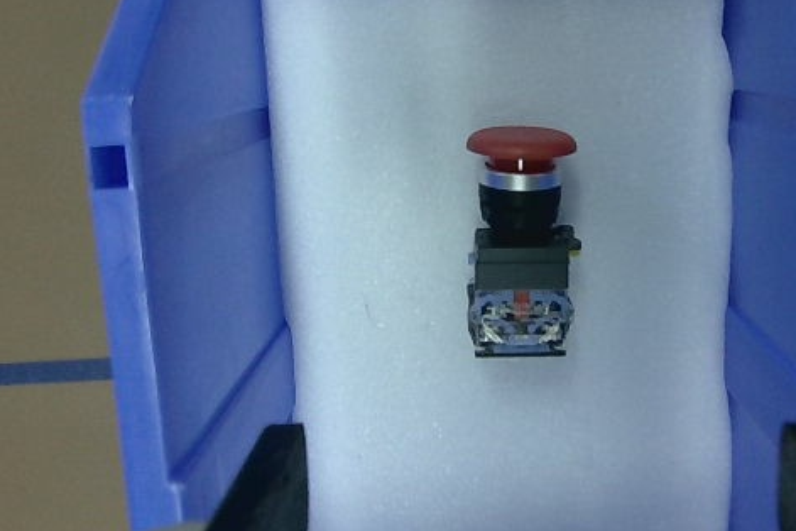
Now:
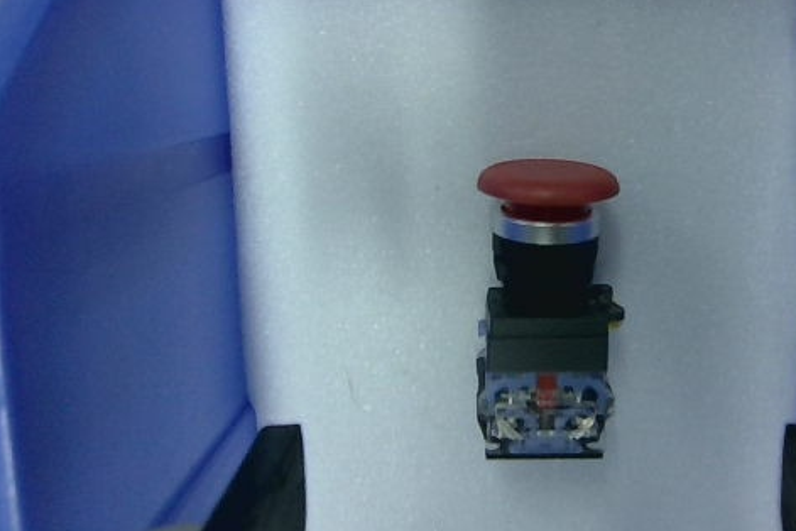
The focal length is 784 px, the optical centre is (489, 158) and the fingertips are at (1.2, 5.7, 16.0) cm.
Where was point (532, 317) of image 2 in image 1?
[510, 247]
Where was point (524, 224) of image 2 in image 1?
[503, 175]
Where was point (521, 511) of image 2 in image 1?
[503, 403]
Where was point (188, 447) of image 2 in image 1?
[242, 352]
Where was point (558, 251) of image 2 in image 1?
[530, 196]
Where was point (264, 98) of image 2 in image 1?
[296, 78]
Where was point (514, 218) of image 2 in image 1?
[495, 171]
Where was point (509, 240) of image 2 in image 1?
[492, 188]
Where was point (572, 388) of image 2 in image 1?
[541, 302]
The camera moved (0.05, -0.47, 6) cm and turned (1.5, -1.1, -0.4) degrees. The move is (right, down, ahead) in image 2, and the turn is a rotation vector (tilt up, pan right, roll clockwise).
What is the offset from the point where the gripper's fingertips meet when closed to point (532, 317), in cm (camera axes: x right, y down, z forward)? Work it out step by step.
Same point in image 1: (510, 247)
Lens distortion: small
With the camera's turn undone = (510, 247) rotated by (-1.5, 1.1, 0.4) degrees = (524, 268)
Shift in y = 268 − 317 = -49 px
Pixels from centre = 268 − 158 = 110 px
Depth = (focal length × move down − pixels from centre × move ahead) ÷ shift = (784 × (-0.47) − 110 × 6) ÷ (-49) = (-368.48 − 660) ÷ (-49) = -1028.48 ÷ (-49) = 21.0 cm
Right of the camera = (x − centre x) × depth ÷ focal length = (532 − 489) × 21.0 ÷ 784 = 1.2 cm
Down from the camera = (y − centre y) × depth ÷ focal length = (317 − 158) × 21.0 ÷ 784 = 4.3 cm
Offset = (right, down, depth) − fingertips = (1.2, 4.3, 21.0) − (1.2, 5.7, 16.0) = (0.0, -1.4, 5.0) cm
Between the fingers? no
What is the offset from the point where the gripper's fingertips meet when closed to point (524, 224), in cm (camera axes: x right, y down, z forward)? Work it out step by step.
Same point in image 1: (503, 175)
Lens distortion: small
With the camera's turn undone = (503, 175) rotated by (-1.5, 1.1, 0.4) degrees = (518, 196)
Shift in y = 196 − 224 = -28 px
Pixels from centre = 196 − 158 = 38 px
Depth = (focal length × move down − pixels from centre × move ahead) ÷ shift = (784 × (-0.47) − 38 × 6) ÷ (-28) = (-368.48 − 228) ÷ (-28) = -596.48 ÷ (-28) = 21.3 cm
Right of the camera = (x − centre x) × depth ÷ focal length = (524 − 489) × 21.3 ÷ 784 = 1.0 cm
Down from the camera = (y − centre y) × depth ÷ focal length = (224 − 158) × 21.3 ÷ 784 = 1.8 cm
Offset = (right, down, depth) − fingertips = (1.0, 1.8, 21.3) − (1.2, 5.7, 16.0) = (-0.2, -3.9, 5.3) cm
Between the fingers? no
